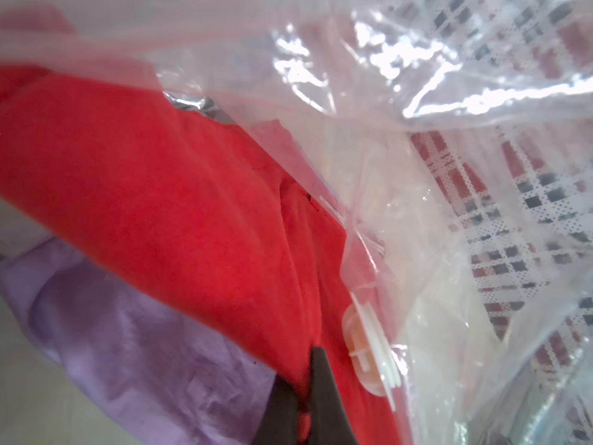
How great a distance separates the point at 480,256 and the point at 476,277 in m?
0.043

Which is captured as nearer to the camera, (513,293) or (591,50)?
(591,50)

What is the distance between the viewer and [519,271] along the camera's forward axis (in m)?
0.499

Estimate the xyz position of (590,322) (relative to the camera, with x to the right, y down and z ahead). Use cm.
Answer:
(55.2, 17.5, 45.6)

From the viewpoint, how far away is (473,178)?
515 mm

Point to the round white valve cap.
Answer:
(369, 346)

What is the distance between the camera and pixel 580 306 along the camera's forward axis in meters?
0.461

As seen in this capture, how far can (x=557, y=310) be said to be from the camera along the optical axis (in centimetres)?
47.3

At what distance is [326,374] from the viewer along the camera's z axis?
0.258 ft

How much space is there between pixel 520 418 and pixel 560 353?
153mm

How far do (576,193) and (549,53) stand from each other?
0.760 feet

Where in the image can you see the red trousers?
[135, 184]

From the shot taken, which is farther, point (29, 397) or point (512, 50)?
point (512, 50)

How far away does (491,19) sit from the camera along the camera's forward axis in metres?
0.455

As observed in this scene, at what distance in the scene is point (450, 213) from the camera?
512 mm

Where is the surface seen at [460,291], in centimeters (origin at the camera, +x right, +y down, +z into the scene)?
(29.6, 11.6, 44.5)

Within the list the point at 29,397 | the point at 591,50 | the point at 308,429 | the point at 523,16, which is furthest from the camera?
the point at 523,16

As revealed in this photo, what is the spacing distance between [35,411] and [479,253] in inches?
26.80

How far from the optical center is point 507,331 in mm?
497
